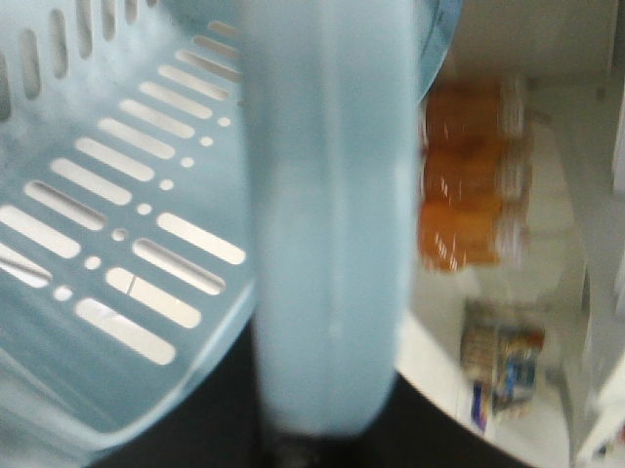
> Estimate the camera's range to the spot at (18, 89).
approximately 24.3 centimetres
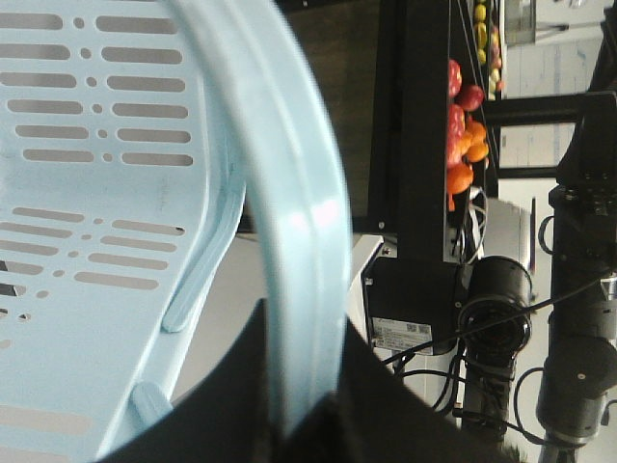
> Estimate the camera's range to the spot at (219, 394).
approximately 7.5 centimetres
